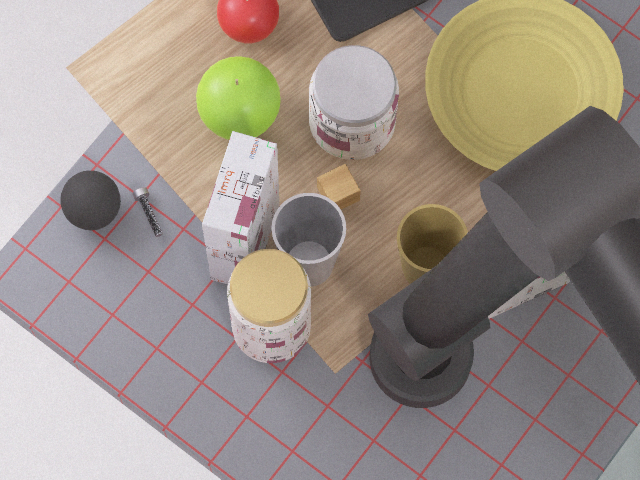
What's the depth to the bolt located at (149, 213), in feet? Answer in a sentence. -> Along the camera's viewing axis, the bolt located at (149, 213) is 6.1 feet out.
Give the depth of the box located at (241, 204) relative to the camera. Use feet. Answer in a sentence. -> The distance between the lens and the box located at (241, 204) is 5.6 feet.
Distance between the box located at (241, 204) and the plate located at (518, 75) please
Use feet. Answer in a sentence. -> The real-world distance between the box located at (241, 204) and the plate located at (518, 75) is approximately 1.2 feet.
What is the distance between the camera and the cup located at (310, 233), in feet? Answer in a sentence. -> The camera is separated from the cup located at (310, 233) by 6.1 feet.
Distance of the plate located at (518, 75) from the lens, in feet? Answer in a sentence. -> From where the picture was taken, the plate located at (518, 75) is about 6.3 feet away.
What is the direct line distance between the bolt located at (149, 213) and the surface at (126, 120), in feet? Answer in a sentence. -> In the real scene, the bolt located at (149, 213) and the surface at (126, 120) are separated by 0.3 feet, point to point.
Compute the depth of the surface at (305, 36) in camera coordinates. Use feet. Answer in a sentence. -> The surface at (305, 36) lies at roughly 6.3 feet from the camera.
